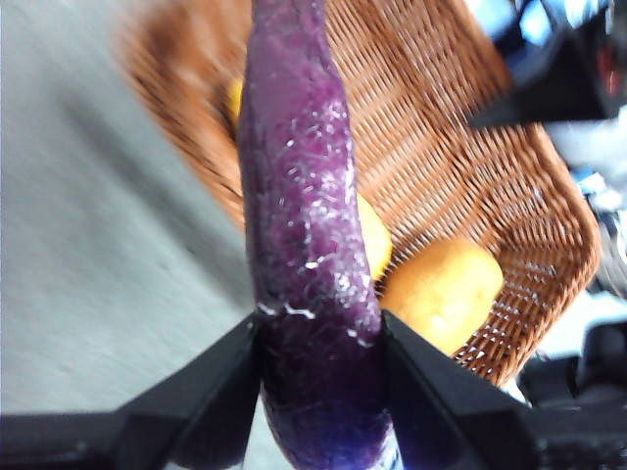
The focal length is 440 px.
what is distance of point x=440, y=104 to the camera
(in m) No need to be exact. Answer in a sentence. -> In camera coordinates, point x=440, y=104 has a depth of 0.33 metres.
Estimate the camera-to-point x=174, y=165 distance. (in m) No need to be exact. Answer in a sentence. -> Along the camera's viewing axis, point x=174, y=165 is 0.38 metres out.
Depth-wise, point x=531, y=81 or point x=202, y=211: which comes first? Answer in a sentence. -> Between point x=531, y=81 and point x=202, y=211, the one closer to the camera is point x=531, y=81.
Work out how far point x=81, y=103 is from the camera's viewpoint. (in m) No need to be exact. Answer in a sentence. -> The estimated depth of point x=81, y=103 from the camera is 0.36 metres.
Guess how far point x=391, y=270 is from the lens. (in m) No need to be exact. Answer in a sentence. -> Seen from the camera, point x=391, y=270 lies at a depth of 0.33 metres.
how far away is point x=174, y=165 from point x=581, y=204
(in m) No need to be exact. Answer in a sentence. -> distance from point x=581, y=204 to point x=174, y=165 is roughly 0.32 metres
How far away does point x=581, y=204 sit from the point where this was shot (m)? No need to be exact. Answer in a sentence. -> Relative to the camera, point x=581, y=204 sits at a depth of 0.32 metres.
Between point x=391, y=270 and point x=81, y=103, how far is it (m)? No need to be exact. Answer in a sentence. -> From point x=81, y=103 to point x=391, y=270 it is 0.28 metres.
